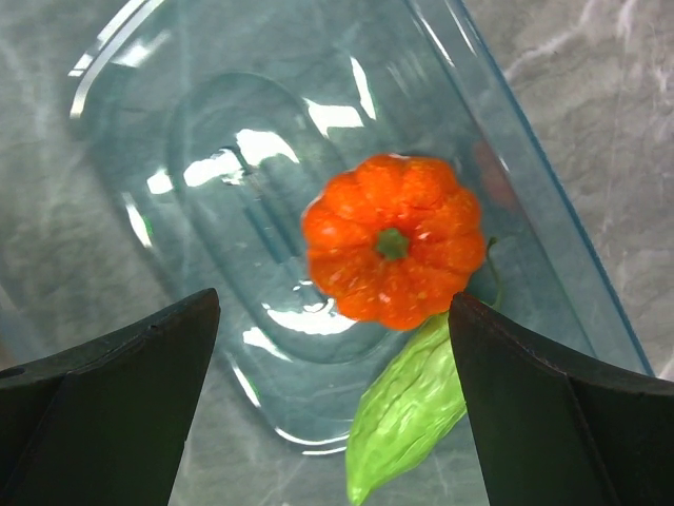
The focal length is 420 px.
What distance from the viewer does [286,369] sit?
10.37 inches

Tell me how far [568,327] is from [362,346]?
11.2cm

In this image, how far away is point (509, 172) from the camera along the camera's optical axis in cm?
20.4

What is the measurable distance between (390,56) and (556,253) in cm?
13.0

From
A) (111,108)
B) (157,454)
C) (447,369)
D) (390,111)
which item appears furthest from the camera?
(111,108)

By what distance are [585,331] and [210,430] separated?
250 mm

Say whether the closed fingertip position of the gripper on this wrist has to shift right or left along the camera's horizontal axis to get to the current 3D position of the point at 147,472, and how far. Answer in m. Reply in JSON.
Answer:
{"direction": "left", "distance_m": 0.043}

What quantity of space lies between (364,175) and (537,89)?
9.7cm

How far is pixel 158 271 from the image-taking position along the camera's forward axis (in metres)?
0.269

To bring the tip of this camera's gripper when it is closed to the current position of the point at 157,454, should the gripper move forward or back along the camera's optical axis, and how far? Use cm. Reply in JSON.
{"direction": "back", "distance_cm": 4.5}

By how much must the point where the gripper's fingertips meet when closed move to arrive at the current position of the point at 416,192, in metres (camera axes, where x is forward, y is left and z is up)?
(0.014, -0.033, 0.042)

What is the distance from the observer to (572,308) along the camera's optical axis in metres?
0.213

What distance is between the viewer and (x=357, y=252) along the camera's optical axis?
0.561ft

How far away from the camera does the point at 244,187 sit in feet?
0.785

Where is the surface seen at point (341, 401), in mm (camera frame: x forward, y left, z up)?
(259, 2, -94)

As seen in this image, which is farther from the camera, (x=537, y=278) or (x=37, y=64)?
(x=37, y=64)

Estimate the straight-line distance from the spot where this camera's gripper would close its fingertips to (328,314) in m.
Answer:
0.100

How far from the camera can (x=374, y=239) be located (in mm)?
169

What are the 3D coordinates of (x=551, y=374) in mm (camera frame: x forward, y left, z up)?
(76, -38, -23)

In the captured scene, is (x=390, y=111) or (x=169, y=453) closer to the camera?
(x=169, y=453)

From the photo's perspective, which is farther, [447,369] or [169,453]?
[447,369]

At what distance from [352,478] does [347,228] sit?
0.480ft

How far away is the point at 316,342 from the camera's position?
0.832ft

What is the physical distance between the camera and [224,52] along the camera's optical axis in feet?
0.731

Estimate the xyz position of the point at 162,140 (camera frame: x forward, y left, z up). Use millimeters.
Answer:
(245, 109, 66)

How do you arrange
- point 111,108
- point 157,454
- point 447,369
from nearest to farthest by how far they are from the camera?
point 157,454 < point 447,369 < point 111,108
